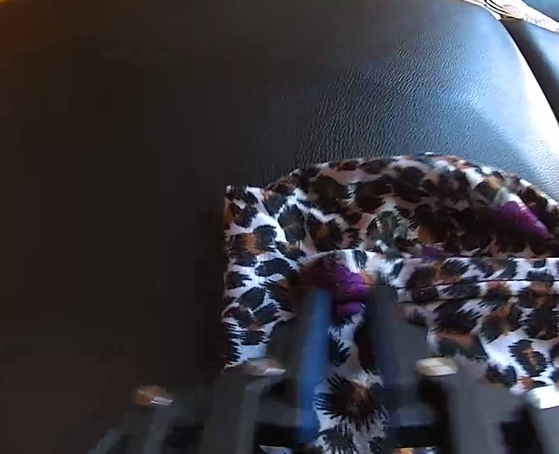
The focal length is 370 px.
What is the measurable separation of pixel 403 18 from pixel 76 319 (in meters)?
0.314

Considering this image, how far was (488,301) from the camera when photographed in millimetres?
119

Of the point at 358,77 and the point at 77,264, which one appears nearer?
the point at 77,264

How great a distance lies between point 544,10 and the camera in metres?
0.608

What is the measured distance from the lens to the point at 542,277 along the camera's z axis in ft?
0.377

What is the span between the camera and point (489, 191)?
0.455ft

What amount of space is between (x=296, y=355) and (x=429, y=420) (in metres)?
0.035

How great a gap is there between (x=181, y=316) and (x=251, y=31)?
20.4cm

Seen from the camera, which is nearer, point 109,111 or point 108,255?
point 108,255

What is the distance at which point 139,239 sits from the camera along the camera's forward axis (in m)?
0.156

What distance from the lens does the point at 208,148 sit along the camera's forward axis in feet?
0.599

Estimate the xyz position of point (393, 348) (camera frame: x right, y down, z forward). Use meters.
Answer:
(0.027, 0.030, 0.083)

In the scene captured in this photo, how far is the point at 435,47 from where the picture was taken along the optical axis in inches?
9.39

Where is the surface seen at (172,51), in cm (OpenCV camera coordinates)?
(-7.9, -11.8, 22.7)

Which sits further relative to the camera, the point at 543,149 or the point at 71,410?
the point at 543,149

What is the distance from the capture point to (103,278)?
5.77 inches

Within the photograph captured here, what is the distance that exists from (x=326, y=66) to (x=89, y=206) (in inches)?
6.51

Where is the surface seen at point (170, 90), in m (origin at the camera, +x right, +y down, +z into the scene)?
(-0.069, -0.080, 0.206)

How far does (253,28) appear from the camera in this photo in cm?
24.1

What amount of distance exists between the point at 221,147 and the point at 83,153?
82 millimetres

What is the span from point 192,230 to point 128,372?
67mm

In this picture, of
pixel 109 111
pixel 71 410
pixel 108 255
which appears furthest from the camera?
pixel 109 111

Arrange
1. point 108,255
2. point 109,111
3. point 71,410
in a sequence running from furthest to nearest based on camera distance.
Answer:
point 109,111
point 108,255
point 71,410
